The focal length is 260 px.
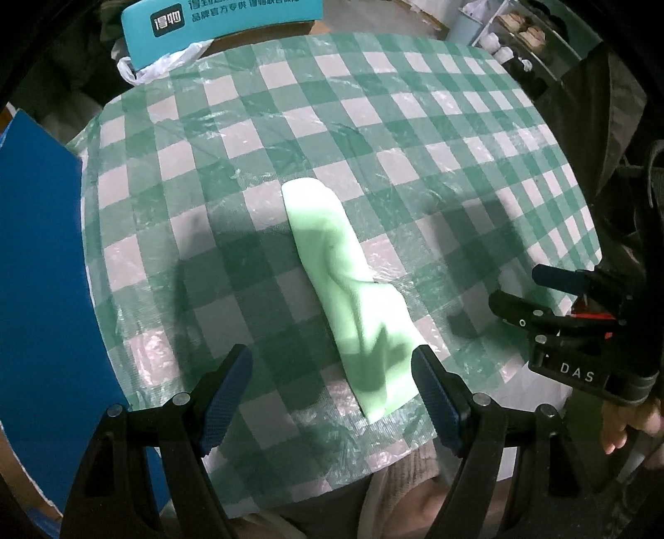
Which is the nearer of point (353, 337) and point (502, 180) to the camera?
point (353, 337)

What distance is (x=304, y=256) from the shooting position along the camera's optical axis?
167 mm

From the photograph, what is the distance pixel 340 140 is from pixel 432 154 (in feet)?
0.300

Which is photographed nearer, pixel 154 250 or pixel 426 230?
pixel 154 250

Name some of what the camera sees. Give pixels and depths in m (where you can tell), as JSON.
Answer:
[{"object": "green-and-white checked tablecloth", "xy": [373, 124], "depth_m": 0.201}, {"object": "pale green sock", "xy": [353, 290], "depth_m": 0.154}, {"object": "white plastic bag", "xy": [157, 66]}]

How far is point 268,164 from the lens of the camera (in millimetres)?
178

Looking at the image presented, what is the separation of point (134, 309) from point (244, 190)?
11.6 centimetres

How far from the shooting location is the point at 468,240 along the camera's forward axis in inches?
7.79

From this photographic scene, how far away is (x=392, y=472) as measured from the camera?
258 millimetres

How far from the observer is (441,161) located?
21.0cm

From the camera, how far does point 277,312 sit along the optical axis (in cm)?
16.3

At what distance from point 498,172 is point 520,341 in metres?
0.183

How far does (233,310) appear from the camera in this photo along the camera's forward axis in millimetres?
156

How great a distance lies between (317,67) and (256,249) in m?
0.200

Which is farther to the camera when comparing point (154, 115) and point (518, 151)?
point (518, 151)

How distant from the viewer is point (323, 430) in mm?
147

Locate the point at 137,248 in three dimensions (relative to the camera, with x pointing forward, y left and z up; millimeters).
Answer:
(141, 136, 22)

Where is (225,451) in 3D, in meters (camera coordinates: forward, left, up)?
(0.131, 0.070, -0.115)
